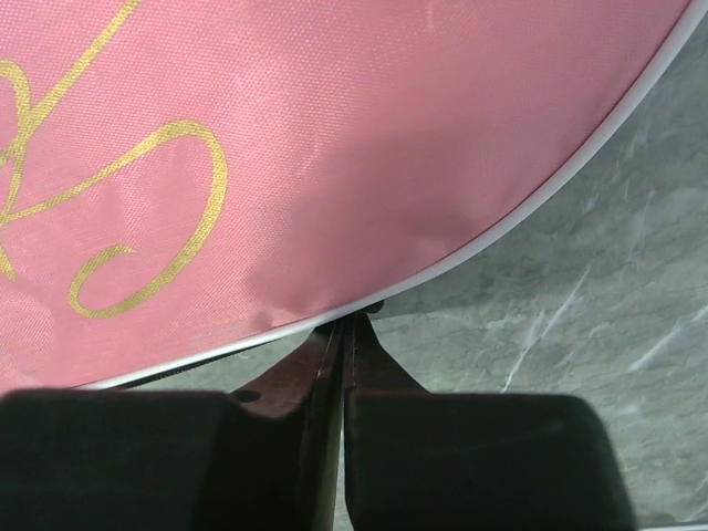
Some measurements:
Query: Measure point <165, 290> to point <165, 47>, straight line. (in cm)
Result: I'd say 5.6 cm.
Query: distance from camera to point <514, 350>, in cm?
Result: Around 16.1 cm.
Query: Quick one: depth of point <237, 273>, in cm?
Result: Close to 10.2 cm.
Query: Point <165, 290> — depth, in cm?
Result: Close to 10.7 cm.
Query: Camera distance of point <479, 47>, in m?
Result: Roughly 0.076 m.
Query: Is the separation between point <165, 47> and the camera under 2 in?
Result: no
